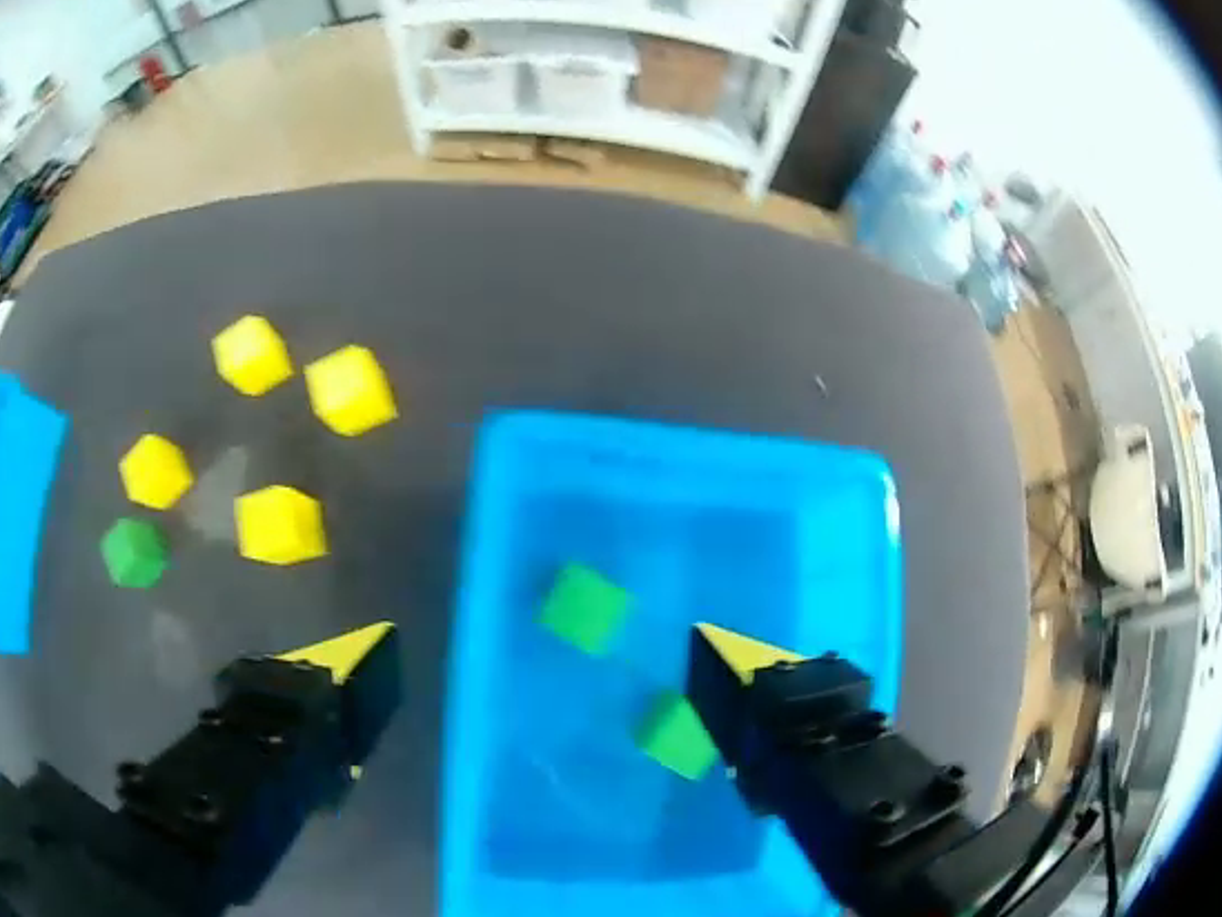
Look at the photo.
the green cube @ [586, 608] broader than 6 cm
no
